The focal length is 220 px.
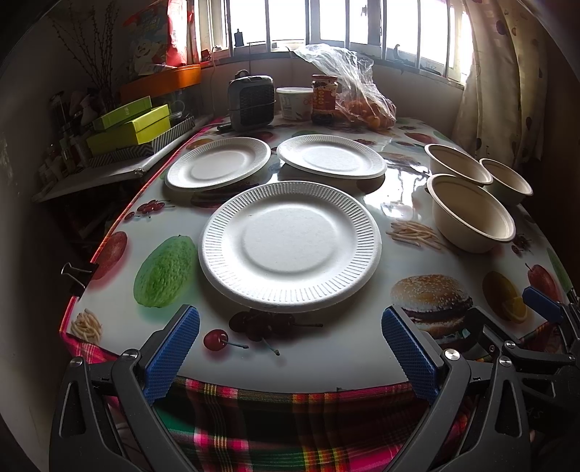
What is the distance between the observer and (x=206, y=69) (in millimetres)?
597

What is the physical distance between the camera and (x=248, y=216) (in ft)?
0.780

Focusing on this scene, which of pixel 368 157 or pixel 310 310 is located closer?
pixel 310 310

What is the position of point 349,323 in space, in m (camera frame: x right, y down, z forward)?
(0.046, 0.059, 0.157)

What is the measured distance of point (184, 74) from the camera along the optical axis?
50.1 cm

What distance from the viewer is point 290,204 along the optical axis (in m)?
0.249

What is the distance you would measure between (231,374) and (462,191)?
338mm

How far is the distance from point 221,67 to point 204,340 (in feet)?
2.852

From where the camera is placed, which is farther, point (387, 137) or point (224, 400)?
point (387, 137)

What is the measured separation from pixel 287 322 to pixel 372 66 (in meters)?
0.847

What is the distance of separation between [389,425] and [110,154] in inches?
30.90

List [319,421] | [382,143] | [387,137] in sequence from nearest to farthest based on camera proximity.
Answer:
[319,421] → [382,143] → [387,137]

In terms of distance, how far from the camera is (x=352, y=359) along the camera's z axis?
137mm

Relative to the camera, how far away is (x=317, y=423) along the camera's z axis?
117 millimetres

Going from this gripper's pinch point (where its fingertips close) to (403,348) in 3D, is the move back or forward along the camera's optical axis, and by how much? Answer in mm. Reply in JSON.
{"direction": "back", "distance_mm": 49}

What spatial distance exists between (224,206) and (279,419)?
210 mm

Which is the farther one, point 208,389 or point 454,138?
point 454,138

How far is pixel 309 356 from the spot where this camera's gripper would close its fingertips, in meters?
0.046

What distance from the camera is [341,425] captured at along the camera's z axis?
0.117m

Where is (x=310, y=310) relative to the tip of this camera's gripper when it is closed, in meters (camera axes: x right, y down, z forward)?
(0.016, 0.013, 0.025)

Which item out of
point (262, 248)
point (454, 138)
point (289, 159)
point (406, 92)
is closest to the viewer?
point (262, 248)

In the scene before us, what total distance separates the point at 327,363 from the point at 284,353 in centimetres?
3.1

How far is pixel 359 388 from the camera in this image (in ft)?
0.403

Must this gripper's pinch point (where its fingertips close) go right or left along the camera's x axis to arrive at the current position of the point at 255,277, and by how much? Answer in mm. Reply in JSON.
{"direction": "left", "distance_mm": 27}

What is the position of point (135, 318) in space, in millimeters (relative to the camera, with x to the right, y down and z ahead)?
(-139, 67, 160)

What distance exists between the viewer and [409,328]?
0.081m

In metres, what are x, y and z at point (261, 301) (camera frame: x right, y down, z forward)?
(-0.020, 0.041, 0.159)
